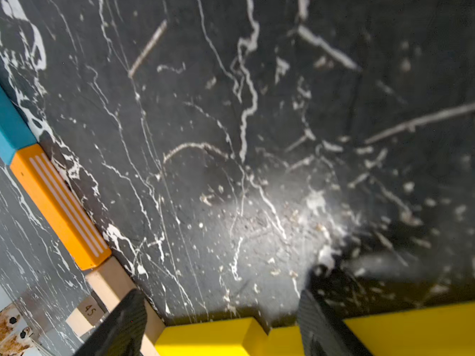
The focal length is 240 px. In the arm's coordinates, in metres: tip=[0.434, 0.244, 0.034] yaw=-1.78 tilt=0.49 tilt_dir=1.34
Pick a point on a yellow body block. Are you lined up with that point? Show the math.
Yellow body block: at (37, 174)
Going straight down, the gripper lands at: (243, 265)
Error right in the picture ≈ -0.141 m
Error up in the picture ≈ 0.013 m
Picture right, in the arm's axes = (cos(yaw), sin(yaw)) = (cos(-1.78), sin(-1.78)) = (-0.208, -0.978)
Picture up, in the arm's axes = (-sin(yaw), cos(yaw)) = (0.978, -0.208)
Move = error right * picture right + error up * picture up = -0.141 * (-0.208, -0.978) + 0.013 * (0.978, -0.208) = (0.042, 0.135) m
New position = tip + move = (0.434, 0.244) + (0.042, 0.135) = (0.476, 0.379) m
Length of the move = sqrt(0.042^2 + 0.135^2) = 0.141 m
Lined up (within 0.02 m)? 0.141 >= 0.02, so no
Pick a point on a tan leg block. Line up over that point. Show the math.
Tan leg block: at (87, 315)
Going straight down, the gripper lands at: (243, 265)
Error right in the picture ≈ -0.155 m
Error up in the picture ≈ -0.138 m
Picture right, in the arm's axes = (cos(yaw), sin(yaw)) = (cos(-1.78), sin(-1.78)) = (-0.208, -0.978)
Picture up, in the arm's axes = (-sin(yaw), cos(yaw)) = (0.978, -0.208)
Move = error right * picture right + error up * picture up = -0.155 * (-0.208, -0.978) + (-0.138) * (0.978, -0.208) = (-0.103, 0.180) m
New position = tip + move = (0.434, 0.244) + (-0.103, 0.180) = (0.331, 0.424) m
Length of the move = sqrt((-0.103)^2 + 0.180^2) = 0.207 m
Already lined up (within 0.02 m)? 0.207 >= 0.02, so no
